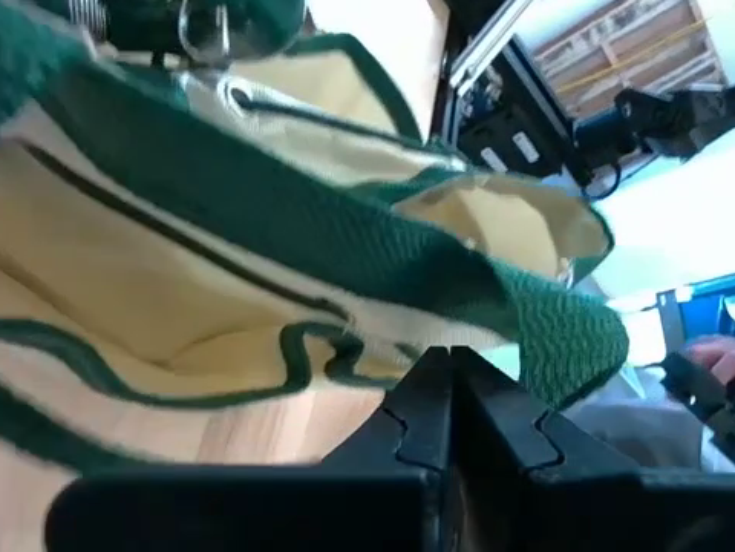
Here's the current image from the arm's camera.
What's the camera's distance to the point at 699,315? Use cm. 326 cm
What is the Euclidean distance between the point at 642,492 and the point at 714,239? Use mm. 3862 mm
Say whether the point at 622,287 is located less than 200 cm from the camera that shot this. no
